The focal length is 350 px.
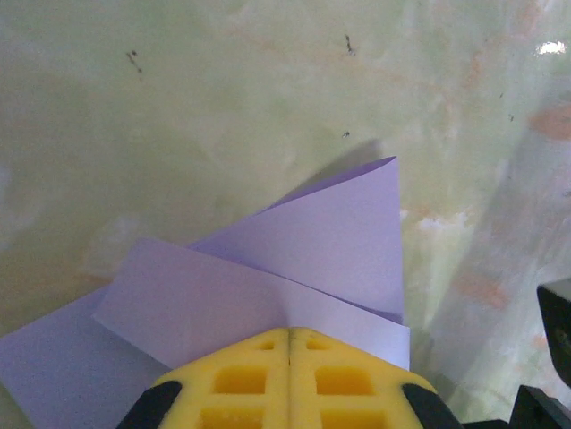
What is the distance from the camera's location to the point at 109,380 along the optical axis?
0.066 meters

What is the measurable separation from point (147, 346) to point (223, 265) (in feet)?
0.070

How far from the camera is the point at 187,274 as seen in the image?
0.070 meters

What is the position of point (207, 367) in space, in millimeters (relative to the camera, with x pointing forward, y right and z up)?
(70, -16, -30)

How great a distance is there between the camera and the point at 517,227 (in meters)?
0.186

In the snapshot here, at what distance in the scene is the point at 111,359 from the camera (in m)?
0.065

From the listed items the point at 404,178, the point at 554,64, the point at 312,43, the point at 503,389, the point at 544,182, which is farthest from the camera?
the point at 503,389

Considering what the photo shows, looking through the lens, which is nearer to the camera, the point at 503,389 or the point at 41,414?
the point at 41,414

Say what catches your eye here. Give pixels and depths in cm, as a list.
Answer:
- paper plane [330,232]: 9.4 cm

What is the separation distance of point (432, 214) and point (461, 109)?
3.9 cm

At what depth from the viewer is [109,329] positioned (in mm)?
64

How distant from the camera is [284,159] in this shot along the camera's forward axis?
8.3 centimetres

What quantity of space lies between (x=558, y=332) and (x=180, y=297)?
0.471 ft

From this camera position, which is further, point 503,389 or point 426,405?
point 503,389

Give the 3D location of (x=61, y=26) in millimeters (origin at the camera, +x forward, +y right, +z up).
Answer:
(52, -34, 28)

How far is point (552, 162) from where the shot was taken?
0.655ft

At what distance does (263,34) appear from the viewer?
0.073m

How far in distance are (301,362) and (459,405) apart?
164 mm
